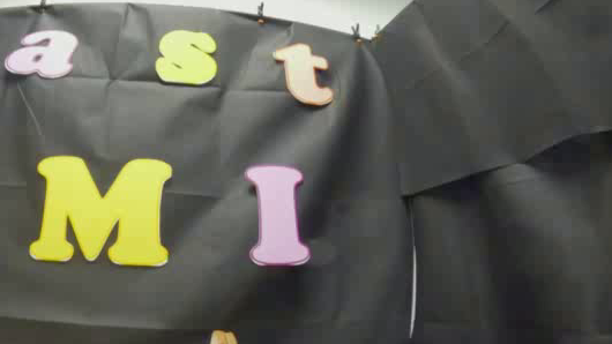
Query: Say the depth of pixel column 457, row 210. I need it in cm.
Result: About 87.8 centimetres from the camera.
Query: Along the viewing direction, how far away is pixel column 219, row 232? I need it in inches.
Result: Estimated at 31.8 inches.
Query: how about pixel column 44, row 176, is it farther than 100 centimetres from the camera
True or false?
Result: False.
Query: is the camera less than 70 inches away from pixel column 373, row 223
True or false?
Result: True.
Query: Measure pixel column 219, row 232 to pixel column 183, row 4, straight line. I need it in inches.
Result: About 32.3 inches apart.
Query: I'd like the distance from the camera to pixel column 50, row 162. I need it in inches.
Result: Roughly 27.3 inches from the viewpoint.
